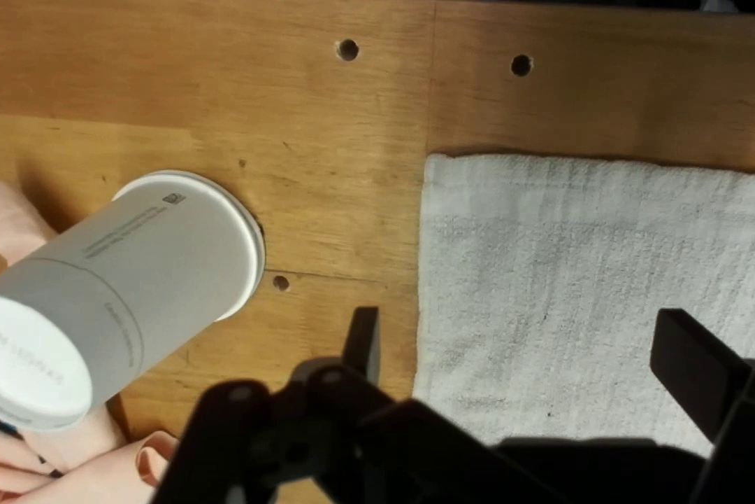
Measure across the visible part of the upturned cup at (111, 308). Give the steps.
Actual span: about 7.0 cm
Endpoints: (60, 235), (152, 367)
Span in the image = sqrt((152 - 60)^2 + (367 - 235)^2) = 161 px
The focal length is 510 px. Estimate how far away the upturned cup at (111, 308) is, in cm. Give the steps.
Depth = focal length * actual span / span in the image = 510 * 7.0 / 161 = 22.2 cm
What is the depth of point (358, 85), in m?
0.251
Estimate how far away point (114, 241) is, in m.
0.227
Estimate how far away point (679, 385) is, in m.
0.144
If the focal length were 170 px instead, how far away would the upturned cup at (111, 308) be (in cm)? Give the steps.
Depth = focal length * actual span / span in the image = 170 * 7.0 / 161 = 7.4 cm
